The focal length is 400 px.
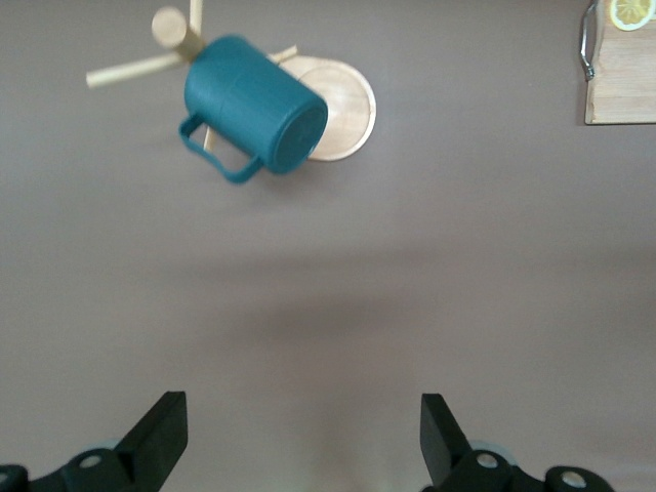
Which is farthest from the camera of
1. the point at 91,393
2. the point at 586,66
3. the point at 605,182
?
the point at 91,393

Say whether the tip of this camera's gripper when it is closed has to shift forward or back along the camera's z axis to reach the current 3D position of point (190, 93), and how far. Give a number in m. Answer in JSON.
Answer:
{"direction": "forward", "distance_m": 0.167}

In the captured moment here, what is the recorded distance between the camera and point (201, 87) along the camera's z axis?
324 millimetres

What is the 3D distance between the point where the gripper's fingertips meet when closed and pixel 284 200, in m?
0.449

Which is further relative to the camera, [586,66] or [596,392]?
[596,392]

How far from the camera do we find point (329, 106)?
0.555 metres

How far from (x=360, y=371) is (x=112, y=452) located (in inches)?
22.20

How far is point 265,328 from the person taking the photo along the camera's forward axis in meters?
0.625

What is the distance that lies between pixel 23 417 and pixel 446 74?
0.849 m

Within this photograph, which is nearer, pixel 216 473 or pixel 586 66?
pixel 586 66

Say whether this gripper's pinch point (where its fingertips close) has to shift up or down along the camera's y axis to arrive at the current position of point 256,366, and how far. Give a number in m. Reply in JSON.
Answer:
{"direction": "down", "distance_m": 0.124}

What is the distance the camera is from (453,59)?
0.557 metres

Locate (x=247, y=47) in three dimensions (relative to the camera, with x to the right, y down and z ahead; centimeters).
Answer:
(-7.1, -17.3, 33.6)

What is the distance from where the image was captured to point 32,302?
1.987 ft

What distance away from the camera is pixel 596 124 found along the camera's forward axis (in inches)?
22.78

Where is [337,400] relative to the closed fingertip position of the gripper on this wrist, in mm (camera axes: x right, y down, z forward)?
(21, 184, 488)

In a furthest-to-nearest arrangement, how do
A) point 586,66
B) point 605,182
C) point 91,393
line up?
point 91,393 > point 605,182 > point 586,66

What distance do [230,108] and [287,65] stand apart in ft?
0.858

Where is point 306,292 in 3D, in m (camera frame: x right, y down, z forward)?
(-0.038, 0.065, 0.616)

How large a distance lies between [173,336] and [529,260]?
0.570m

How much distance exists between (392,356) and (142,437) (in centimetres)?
55.8

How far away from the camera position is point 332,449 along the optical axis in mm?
669

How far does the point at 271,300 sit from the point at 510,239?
1.253 feet

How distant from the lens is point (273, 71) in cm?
33.3

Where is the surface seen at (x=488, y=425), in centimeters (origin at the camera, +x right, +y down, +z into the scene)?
(26.7, 29.8, 67.0)

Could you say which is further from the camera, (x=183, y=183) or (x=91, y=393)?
(x=91, y=393)

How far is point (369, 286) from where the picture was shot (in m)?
0.617
